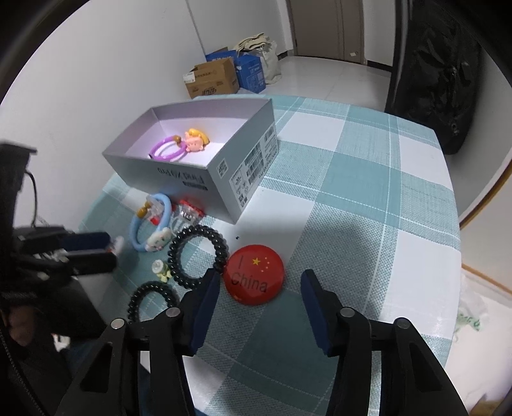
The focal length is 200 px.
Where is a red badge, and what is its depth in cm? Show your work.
Location: (255, 270)
Endpoints: (225, 284), (283, 265)
Apparent span = √((283 − 225)² + (284 − 265)²) = 61 px
True span ≈ 4.2 cm
Depth = focal length × true span ÷ apparent span = 200 × 4.2 ÷ 61 = 13.8 cm
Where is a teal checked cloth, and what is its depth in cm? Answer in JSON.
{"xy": [354, 201], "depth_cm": 15.1}
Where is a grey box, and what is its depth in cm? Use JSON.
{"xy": [219, 178], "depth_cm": 12.2}
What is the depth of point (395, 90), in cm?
60.7
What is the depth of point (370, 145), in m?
0.18
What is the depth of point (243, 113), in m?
0.17
